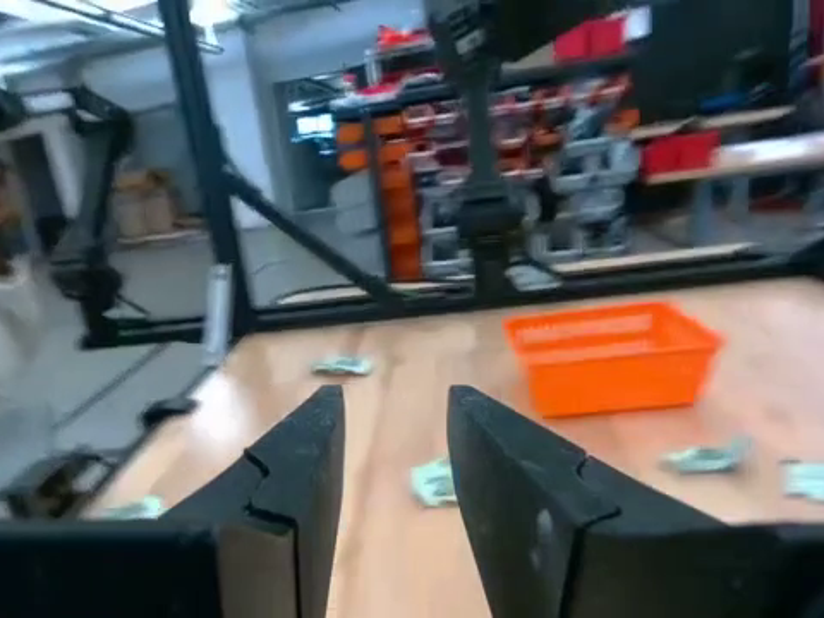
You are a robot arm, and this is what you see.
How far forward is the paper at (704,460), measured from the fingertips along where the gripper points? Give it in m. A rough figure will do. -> ~0.21 m
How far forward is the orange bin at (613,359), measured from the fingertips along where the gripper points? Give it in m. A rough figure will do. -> ~0.29 m
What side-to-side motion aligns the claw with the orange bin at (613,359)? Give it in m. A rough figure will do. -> Right by 0.20 m
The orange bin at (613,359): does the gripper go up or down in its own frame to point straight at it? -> Down
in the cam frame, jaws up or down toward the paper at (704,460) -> Down
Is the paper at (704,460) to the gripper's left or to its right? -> Right
